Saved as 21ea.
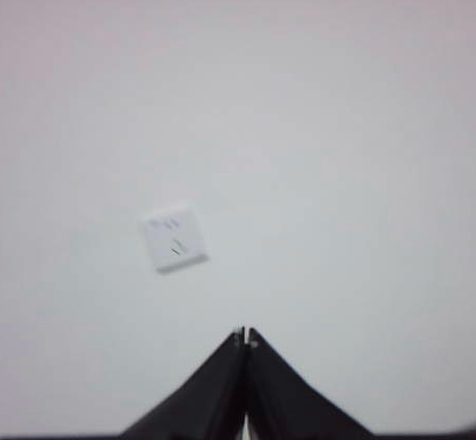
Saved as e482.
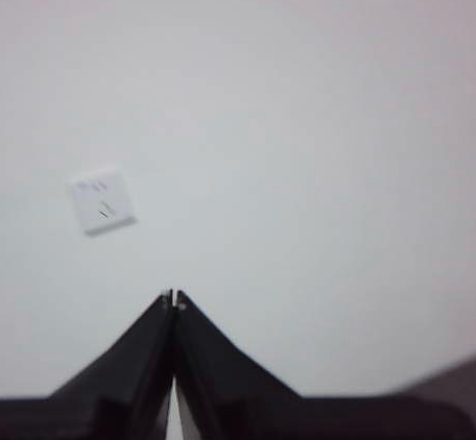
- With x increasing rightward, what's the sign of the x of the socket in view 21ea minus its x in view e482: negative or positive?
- positive
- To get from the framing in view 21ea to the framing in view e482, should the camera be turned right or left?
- right
